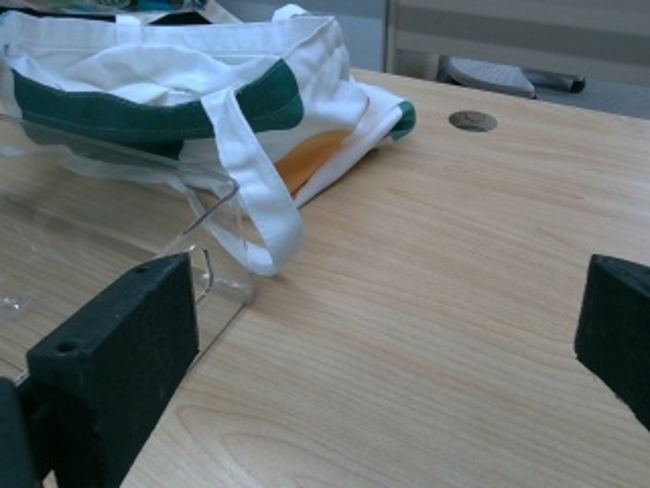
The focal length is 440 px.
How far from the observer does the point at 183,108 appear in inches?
10.51

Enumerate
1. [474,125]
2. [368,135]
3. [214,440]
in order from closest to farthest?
[214,440], [368,135], [474,125]

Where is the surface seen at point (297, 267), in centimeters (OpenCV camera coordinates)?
(-1.8, 1.5, 29.2)

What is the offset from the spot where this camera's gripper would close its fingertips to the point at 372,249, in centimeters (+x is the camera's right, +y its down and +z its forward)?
(1.9, -0.3, 19.1)

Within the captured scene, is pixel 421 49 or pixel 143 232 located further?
pixel 421 49

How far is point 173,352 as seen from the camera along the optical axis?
0.085m

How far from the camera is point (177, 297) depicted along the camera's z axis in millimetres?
88

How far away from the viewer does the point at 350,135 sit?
36.4 centimetres

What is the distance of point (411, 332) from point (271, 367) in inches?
3.13

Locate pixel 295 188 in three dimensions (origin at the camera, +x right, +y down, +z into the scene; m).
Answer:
(-0.022, -0.043, 0.342)

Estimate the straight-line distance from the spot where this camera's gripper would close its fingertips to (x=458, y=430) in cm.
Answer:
13.1

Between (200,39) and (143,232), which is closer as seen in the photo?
(143,232)

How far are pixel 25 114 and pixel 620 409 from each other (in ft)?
1.285

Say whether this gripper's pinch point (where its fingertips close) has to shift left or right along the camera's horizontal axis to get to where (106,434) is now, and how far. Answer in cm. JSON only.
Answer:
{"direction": "left", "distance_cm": 4.6}

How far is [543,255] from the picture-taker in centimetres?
29.1

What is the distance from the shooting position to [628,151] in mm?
391

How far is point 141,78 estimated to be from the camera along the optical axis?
47.4cm

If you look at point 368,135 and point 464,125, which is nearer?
point 368,135

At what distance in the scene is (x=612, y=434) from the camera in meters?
0.197

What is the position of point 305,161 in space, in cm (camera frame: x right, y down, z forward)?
(-1.4, -6.3, 33.8)

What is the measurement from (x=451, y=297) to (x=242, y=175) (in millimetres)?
142

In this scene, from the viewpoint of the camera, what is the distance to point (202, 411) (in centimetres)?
21.7

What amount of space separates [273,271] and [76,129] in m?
0.165

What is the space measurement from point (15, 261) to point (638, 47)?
1426 millimetres

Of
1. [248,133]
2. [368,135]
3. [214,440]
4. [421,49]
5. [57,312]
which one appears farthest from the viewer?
[421,49]

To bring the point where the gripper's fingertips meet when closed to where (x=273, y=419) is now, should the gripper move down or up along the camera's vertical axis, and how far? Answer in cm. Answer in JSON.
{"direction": "down", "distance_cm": 7.7}

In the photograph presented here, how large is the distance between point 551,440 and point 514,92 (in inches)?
68.89
